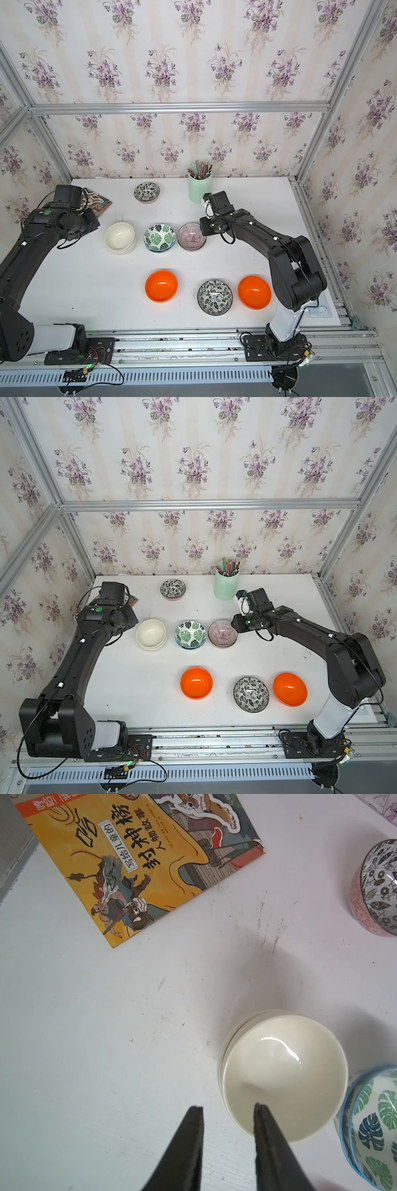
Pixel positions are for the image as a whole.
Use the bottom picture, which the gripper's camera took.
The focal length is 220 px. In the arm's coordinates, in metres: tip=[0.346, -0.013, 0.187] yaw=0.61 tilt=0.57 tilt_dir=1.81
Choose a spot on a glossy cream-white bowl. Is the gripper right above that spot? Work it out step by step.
Glossy cream-white bowl: pixel (284, 1072)
Where the gripper would land: (196, 1044)
Error right in the image ≈ 0.091 m
Error up in the image ≈ -0.025 m
Image right, in the arm's axes = (cos(yaw), sin(yaw)) = (cos(0.61), sin(0.61)) = (0.820, 0.573)
Image up, in the arm's axes = (-sin(yaw), cos(yaw)) = (-0.573, 0.820)
Move = error right × image right + error up × image up = 0.091 × (0.820, 0.573) + (-0.025) × (-0.573, 0.820) = (0.089, 0.032) m
New position = tip + move = (0.346, -0.013) + (0.089, 0.032) = (0.435, 0.019) m
Distance to move = √(0.089² + 0.032²) = 0.095 m
Lined up (within 0.02 m)? 0.095 ≥ 0.02, so no
